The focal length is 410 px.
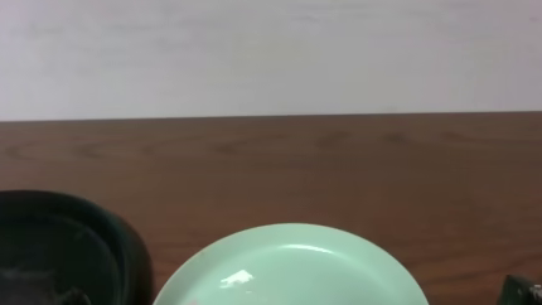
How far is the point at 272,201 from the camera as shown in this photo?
16.81 inches

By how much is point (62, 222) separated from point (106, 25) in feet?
0.990

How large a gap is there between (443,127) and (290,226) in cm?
32.2

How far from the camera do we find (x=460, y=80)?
1.877ft

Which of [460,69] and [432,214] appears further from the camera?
[460,69]

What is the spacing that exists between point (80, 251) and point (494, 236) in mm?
374

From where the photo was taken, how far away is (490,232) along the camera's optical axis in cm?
36.2

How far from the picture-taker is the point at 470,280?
12.37 inches

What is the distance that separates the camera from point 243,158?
0.515m

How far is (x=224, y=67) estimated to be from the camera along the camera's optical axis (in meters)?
0.594

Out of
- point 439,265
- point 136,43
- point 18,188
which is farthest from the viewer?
point 136,43

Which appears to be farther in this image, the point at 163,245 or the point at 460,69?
the point at 460,69

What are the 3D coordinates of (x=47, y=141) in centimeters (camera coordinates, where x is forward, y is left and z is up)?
(59.0, 31.8, 1.5)

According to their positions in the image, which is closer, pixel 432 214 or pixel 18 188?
pixel 432 214

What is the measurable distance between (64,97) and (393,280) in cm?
56.6

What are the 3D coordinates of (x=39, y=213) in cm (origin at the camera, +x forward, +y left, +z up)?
(42.2, 23.6, -6.3)

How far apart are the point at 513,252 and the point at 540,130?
0.273 m

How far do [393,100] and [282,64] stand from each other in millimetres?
170

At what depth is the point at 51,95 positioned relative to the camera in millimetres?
643

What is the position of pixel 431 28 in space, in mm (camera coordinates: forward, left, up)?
(543, -215, 165)

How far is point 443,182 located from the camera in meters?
0.438

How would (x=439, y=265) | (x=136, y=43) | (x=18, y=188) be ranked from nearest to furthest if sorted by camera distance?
1. (x=439, y=265)
2. (x=18, y=188)
3. (x=136, y=43)

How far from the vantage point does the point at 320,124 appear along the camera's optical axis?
1.933 feet
